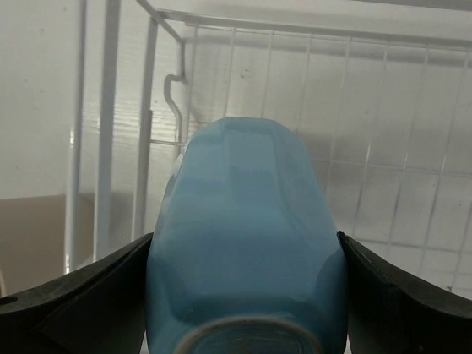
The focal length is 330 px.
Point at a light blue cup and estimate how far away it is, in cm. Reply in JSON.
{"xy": [246, 303], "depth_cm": 8.9}
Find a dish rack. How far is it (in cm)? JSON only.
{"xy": [407, 120], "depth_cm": 26.6}
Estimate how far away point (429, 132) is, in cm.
26.6
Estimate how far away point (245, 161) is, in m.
0.13
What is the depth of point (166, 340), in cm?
9.4
